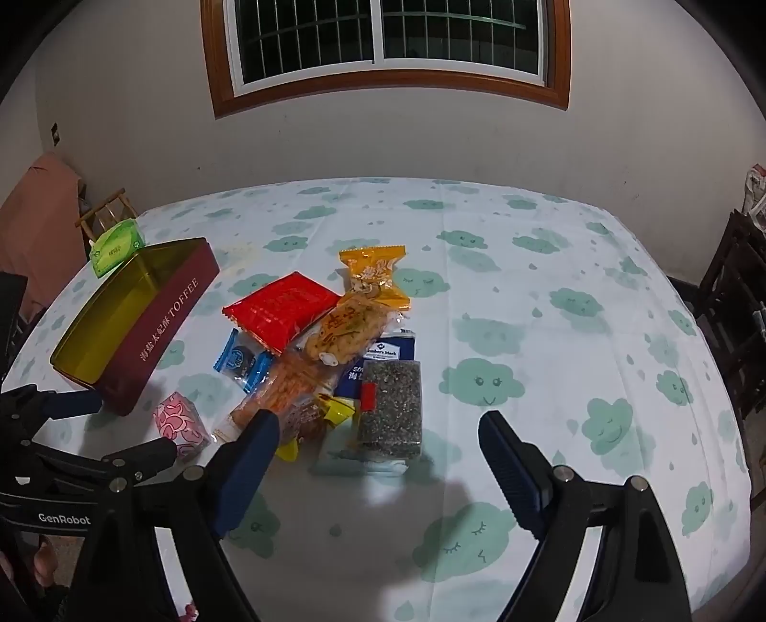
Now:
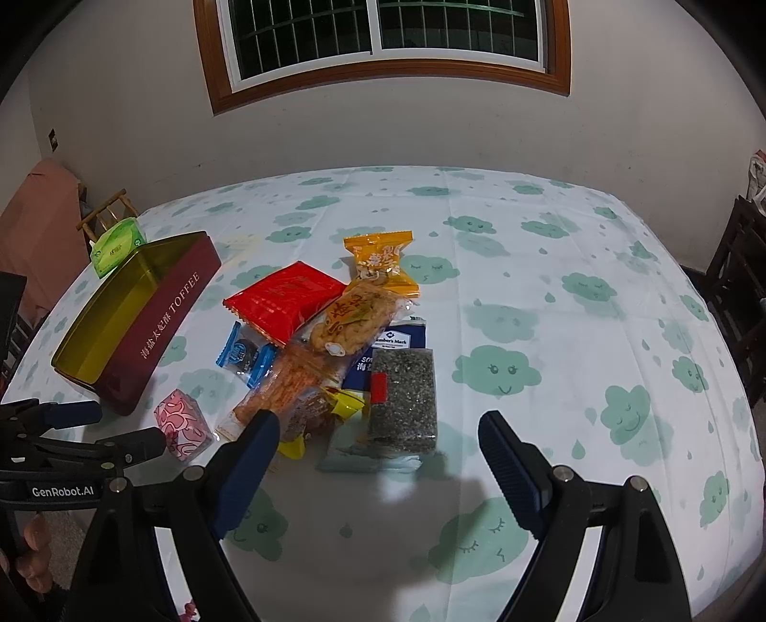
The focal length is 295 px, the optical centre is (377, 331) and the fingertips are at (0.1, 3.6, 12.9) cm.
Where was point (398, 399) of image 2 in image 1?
[386, 407]
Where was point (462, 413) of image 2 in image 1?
[447, 422]
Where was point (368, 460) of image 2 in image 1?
[358, 463]
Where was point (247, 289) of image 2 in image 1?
[246, 299]
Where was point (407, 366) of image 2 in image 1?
[396, 376]
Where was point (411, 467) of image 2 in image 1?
[397, 471]
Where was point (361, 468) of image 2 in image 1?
[350, 471]
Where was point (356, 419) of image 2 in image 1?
[347, 426]
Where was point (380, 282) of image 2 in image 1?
[373, 295]
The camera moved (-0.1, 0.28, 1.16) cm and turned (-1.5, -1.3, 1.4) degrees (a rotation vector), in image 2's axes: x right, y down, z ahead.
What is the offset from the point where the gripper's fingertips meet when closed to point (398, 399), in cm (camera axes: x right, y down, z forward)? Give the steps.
Same point in image 1: (386, 407)
Lens distortion: small
Corrected for the turn = (386, 407) rotated by (1.5, 1.3, -1.4) degrees = (394, 399)
Parallax in x = 394 - 398 = -4 px, too small to triangulate
Depth by eye ≈ 15.4 cm
Right of the camera ≈ 1.1 cm
Down from the camera ≈ 3.7 cm
From the fingertips = (right, down, depth) - fingertips = (1.1, 3.7, 15.4) - (0.1, 3.6, 12.9) = (1.0, 0.1, 2.5) cm
If I closed now, would that point be between the fingertips? no
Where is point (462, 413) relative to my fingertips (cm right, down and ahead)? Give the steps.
Same point in image 1: (447, 422)
Lens distortion: small
Corrected for the turn = (447, 422) rotated by (1.5, 1.3, -1.4) degrees = (456, 412)
Parallax in x = 456 - 462 = -6 px, too small to triangulate
Depth by eye ≈ 18.7 cm
Right of the camera ≈ 5.7 cm
Down from the camera ≈ 5.6 cm
From the fingertips = (right, down, depth) - fingertips = (5.7, 5.6, 18.7) - (0.1, 3.6, 12.9) = (5.6, 2.0, 5.8) cm
If I closed now, would that point be between the fingertips? no
